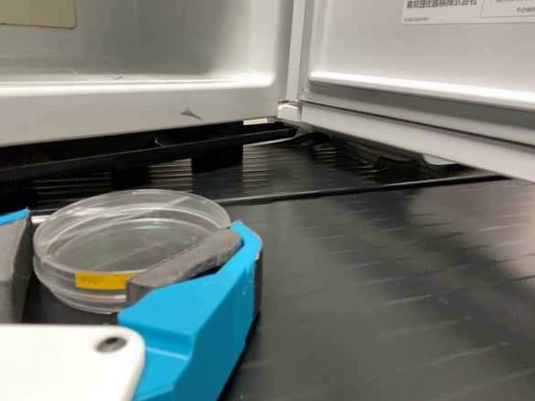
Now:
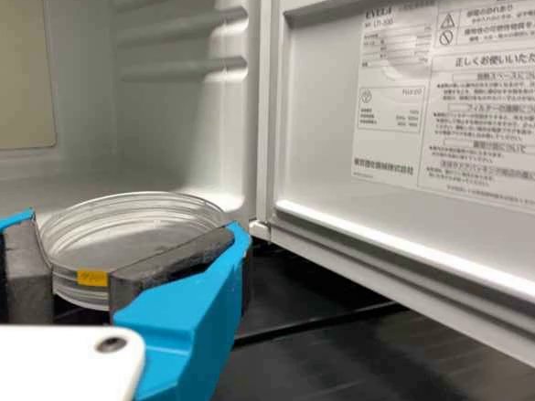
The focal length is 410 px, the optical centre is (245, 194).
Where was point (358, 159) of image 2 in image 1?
[412, 1]
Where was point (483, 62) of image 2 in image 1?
out of view
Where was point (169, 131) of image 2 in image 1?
[195, 11]
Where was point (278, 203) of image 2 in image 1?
[313, 74]
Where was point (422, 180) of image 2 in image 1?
[488, 8]
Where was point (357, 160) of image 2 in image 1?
[410, 3]
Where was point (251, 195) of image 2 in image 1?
[282, 74]
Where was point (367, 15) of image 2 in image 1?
out of view
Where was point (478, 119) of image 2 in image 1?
out of view
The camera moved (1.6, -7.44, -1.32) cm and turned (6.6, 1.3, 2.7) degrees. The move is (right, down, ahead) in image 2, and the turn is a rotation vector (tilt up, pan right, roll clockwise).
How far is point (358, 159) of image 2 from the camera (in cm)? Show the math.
In image 1: (412, 1)
Lens distortion: small
Corrected for the turn = (412, 1) rotated by (-6.6, -1.3, -2.7) degrees = (386, 50)
Shift in y = 50 − 159 = -109 px
Pixels from centre = 50 − 194 = -144 px
Depth = (focal length × move down − pixels from centre × move ahead) ÷ shift = (410 × (-7.44) − (-144) × (-1.32)) ÷ (-109) = (-3050.4 − 190.08) ÷ (-109) = -3240.48 ÷ (-109) = 29.7 cm
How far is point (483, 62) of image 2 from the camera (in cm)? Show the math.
In image 1: out of view, so can't triangulate
Depth ≈ 21.7 cm
